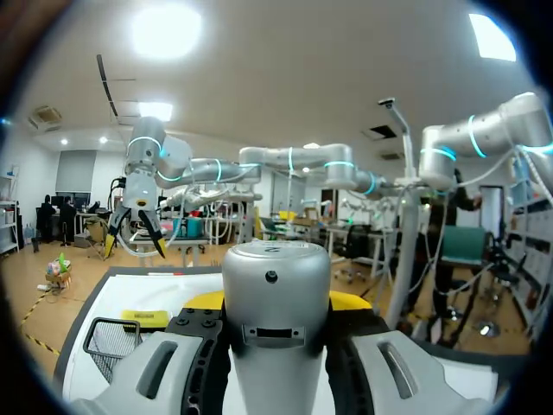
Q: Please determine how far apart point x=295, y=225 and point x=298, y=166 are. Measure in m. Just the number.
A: 4.12
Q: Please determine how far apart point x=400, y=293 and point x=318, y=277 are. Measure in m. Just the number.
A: 1.10
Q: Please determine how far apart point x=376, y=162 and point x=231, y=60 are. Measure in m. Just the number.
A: 4.43
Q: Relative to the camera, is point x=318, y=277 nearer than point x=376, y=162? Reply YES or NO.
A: YES.
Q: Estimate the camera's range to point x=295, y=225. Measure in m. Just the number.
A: 4.84
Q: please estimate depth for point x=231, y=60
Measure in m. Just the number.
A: 1.45
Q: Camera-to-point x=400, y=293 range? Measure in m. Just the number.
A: 0.82
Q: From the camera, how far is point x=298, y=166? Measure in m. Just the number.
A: 0.76
